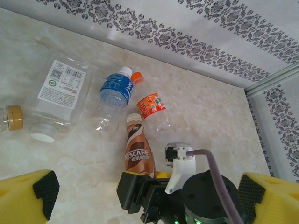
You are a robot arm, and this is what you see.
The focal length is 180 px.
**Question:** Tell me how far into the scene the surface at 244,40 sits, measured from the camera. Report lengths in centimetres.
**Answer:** I'd estimate 54.5 centimetres.

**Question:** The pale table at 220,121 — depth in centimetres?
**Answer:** Roughly 60.6 centimetres from the viewpoint.

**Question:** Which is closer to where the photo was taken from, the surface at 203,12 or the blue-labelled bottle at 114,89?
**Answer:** The blue-labelled bottle at 114,89 is closer to the camera.

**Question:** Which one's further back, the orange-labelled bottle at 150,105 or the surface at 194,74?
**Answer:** The farther one is the surface at 194,74.

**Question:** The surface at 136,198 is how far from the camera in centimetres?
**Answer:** I'd estimate 27.8 centimetres.

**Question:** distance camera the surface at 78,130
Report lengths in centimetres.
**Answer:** 36.3 centimetres or so.

